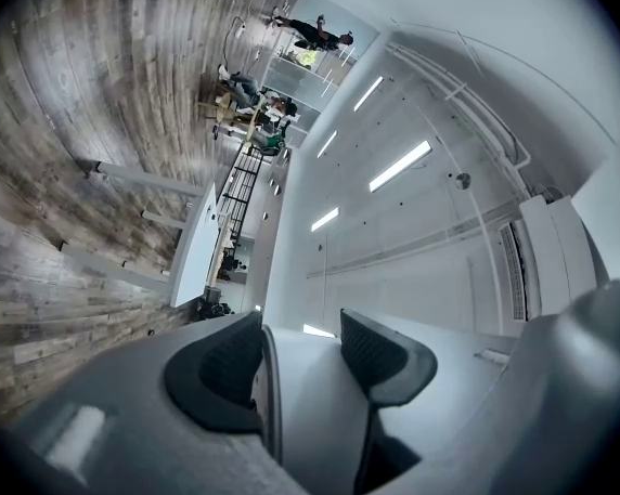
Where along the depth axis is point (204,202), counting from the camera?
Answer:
About 0.63m
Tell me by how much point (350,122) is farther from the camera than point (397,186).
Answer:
About 1.82m
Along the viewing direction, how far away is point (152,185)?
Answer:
About 0.56m
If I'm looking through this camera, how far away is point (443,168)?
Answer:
About 2.09m
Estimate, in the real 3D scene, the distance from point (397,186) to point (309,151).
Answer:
About 4.73m
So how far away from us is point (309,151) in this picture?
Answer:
About 6.26m
